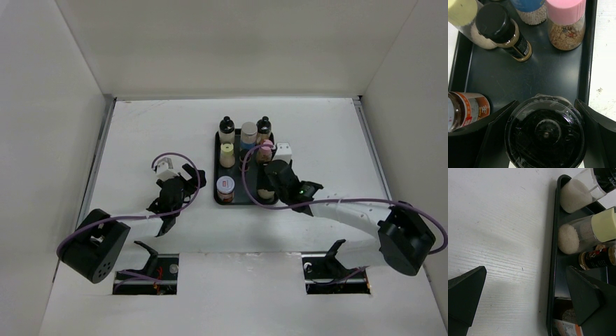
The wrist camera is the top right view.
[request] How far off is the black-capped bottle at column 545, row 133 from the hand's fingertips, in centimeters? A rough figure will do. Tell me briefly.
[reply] 6 centimetres in a straight line.
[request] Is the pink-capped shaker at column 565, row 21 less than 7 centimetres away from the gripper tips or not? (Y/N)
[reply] N.
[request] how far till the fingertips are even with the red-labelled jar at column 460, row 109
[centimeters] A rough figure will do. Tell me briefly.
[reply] 1 centimetre from the fingertips.
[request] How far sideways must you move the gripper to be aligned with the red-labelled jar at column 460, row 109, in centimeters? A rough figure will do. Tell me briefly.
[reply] Just about 11 centimetres to the left.
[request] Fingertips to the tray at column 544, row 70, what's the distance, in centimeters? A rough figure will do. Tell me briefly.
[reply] 11 centimetres.
